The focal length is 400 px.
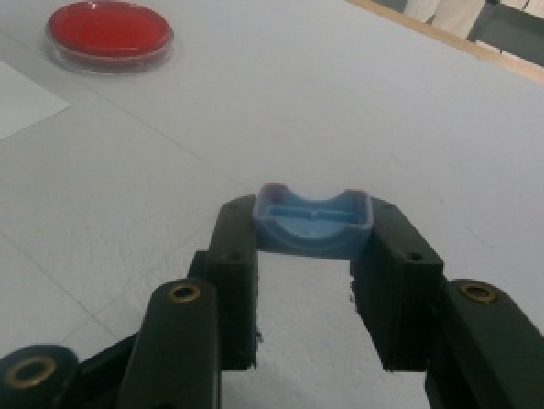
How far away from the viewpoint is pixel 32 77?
232 mm

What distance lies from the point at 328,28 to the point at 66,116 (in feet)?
0.796

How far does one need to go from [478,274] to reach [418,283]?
135 mm

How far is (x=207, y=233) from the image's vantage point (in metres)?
0.176

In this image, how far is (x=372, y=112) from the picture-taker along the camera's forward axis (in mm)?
272

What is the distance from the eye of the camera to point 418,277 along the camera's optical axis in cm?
7.4

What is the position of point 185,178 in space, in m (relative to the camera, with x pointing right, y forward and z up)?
(-0.043, 0.197, 0.013)

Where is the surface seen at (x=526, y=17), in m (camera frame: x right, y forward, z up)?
(0.863, 1.345, 0.633)

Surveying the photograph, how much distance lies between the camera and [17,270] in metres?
0.148

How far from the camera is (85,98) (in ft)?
0.748

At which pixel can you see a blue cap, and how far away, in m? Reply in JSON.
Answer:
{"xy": [308, 219], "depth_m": 0.094}

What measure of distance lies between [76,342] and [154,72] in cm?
18.2

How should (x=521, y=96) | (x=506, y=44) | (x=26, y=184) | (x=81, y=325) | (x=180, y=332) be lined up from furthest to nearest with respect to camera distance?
(x=506, y=44)
(x=521, y=96)
(x=26, y=184)
(x=81, y=325)
(x=180, y=332)

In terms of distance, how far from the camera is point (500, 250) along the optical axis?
0.665ft

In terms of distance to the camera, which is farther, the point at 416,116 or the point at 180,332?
the point at 416,116

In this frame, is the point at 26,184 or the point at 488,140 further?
the point at 488,140

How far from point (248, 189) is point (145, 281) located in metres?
0.070

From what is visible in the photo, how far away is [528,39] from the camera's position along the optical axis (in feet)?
4.508
